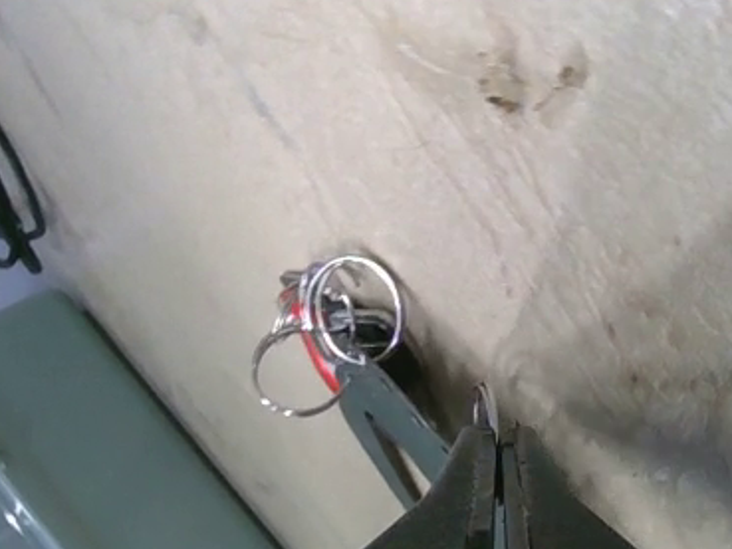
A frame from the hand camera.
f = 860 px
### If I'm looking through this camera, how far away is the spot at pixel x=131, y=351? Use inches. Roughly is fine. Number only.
23

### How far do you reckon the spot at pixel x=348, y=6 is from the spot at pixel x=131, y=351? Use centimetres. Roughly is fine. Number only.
48

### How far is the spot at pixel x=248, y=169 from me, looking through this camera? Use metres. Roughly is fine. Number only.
0.21

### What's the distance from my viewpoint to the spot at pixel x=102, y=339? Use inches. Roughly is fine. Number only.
27

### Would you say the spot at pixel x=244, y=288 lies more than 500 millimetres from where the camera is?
Nope

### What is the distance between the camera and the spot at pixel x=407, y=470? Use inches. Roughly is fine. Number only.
9

